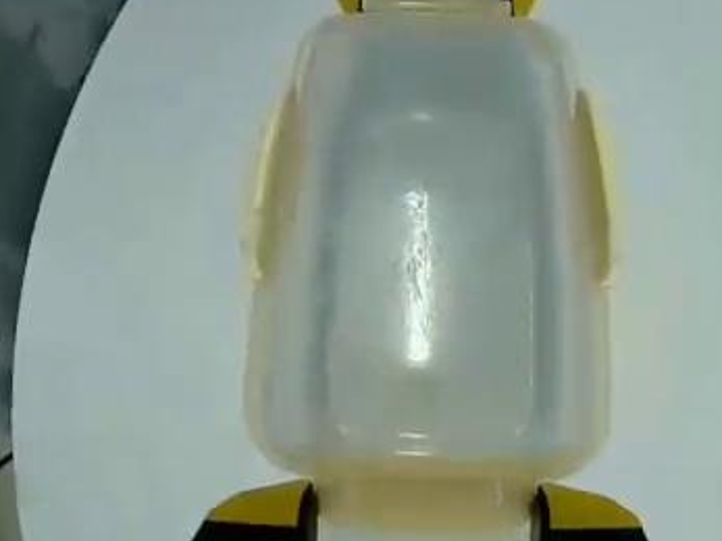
Operator: How far do you reckon point 123,296 is from point 240,375? Report lengths in cm. Roughly is fine.
Robot: around 8 centimetres
Operator: Point 708,321 is how far from the camera? Report lengths in cm. Roughly is fine.
Robot: around 17 centimetres
Operator: Looking at this photo, what's the depth of point 240,375? Report lengths in cm. Roughly is fine.
Robot: around 20 centimetres
Operator: What's the distance to point 204,379 from the camera position? Report lengths in cm. Roughly is fine.
Robot: around 20 centimetres
Operator: Point 633,177 is how far from the camera? Report lengths in cm. Roughly is fine.
Robot: around 19 centimetres
Operator: How far off is point 123,296 from whoever took this picture? Report lengths in cm. Roughly is fine.
Robot: around 22 centimetres
